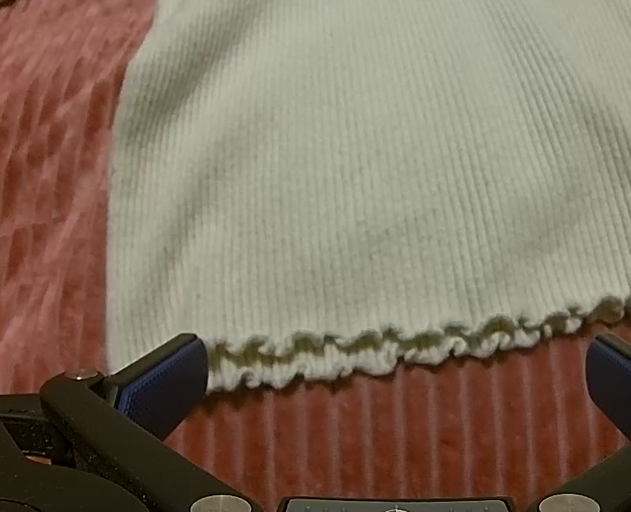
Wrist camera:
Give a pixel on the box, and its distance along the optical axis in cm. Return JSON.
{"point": null, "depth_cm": null}
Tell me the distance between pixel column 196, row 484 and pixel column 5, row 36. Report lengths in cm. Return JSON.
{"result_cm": 38.0}
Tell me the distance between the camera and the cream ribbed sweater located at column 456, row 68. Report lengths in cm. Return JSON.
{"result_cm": 26.2}
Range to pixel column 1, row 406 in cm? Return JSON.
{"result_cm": 9.4}
